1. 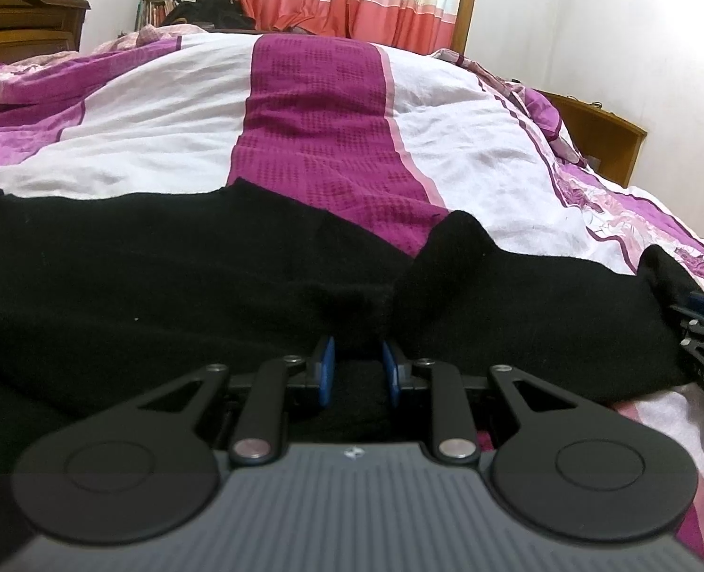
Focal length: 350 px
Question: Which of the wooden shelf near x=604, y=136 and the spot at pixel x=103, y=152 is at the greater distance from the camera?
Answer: It would be the wooden shelf near x=604, y=136.

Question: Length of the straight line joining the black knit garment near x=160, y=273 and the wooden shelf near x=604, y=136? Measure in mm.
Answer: My estimate is 2411 millimetres.

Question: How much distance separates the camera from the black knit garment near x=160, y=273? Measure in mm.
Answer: Approximately 167 millimetres.

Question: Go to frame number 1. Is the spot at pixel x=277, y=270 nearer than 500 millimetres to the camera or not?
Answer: yes

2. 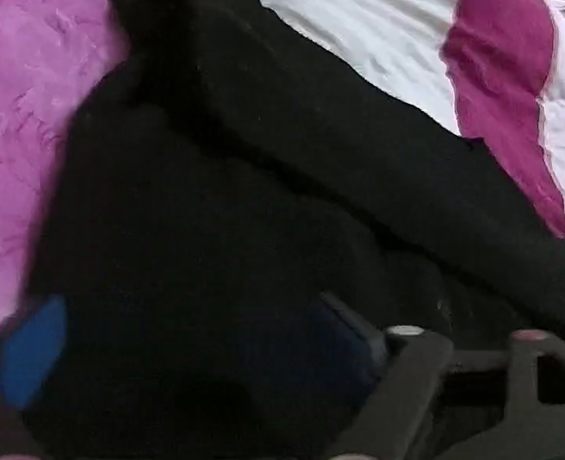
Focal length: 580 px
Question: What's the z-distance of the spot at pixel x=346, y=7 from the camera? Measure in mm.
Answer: It's 571 millimetres away.

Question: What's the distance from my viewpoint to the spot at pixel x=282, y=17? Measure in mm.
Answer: The camera is 476 millimetres from the spot at pixel x=282, y=17.

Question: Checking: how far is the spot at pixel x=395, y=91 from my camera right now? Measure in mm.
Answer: The camera is 521 millimetres from the spot at pixel x=395, y=91.

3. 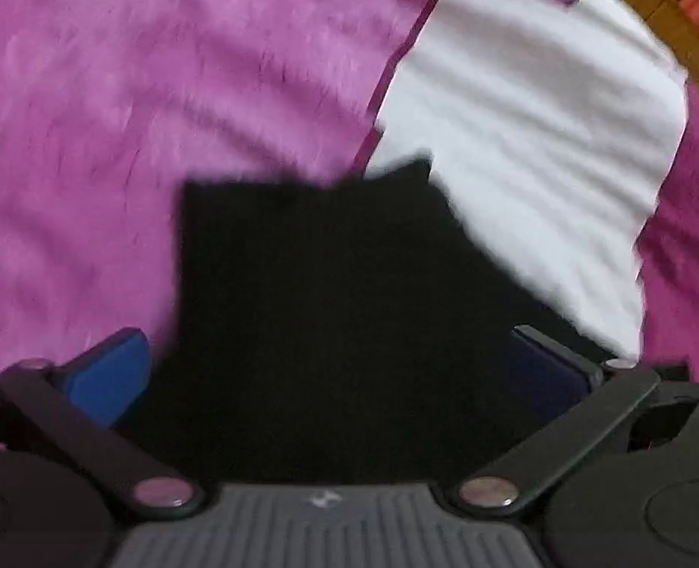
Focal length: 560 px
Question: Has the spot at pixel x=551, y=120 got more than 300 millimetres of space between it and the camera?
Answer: yes

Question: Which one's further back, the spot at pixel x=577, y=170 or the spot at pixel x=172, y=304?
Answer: It would be the spot at pixel x=577, y=170.

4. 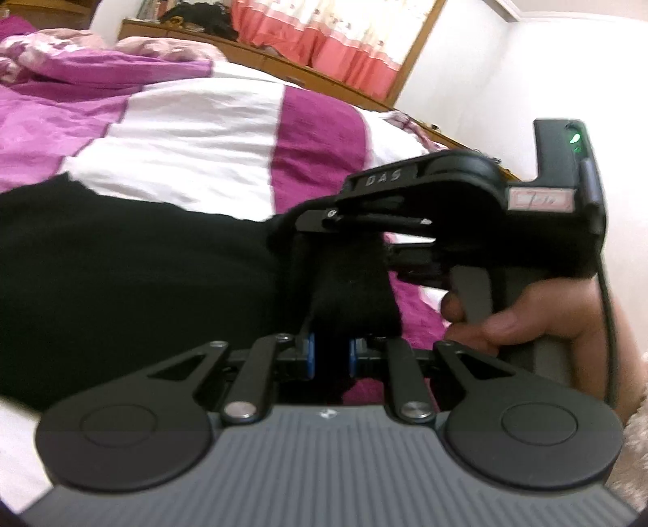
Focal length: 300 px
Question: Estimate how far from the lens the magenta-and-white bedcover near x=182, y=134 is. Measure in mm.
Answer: 446 millimetres, roughly.

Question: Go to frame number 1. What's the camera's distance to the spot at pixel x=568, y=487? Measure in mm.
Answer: It's roughly 45 millimetres from the lens.

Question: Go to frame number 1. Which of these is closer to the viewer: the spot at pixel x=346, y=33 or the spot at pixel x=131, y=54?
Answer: The spot at pixel x=131, y=54, I think.

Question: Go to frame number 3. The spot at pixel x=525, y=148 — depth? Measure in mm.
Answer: The spot at pixel x=525, y=148 sits about 482 millimetres away.

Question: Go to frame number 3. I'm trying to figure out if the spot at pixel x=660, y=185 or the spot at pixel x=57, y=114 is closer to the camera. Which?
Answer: It's the spot at pixel x=57, y=114.

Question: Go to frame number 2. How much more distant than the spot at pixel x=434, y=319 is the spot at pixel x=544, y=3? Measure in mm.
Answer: The spot at pixel x=544, y=3 sits 467 millimetres further back.

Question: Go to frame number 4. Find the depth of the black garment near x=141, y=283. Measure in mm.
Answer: 203 millimetres, roughly.

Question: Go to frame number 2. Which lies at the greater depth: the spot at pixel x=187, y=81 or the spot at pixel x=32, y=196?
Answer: the spot at pixel x=187, y=81

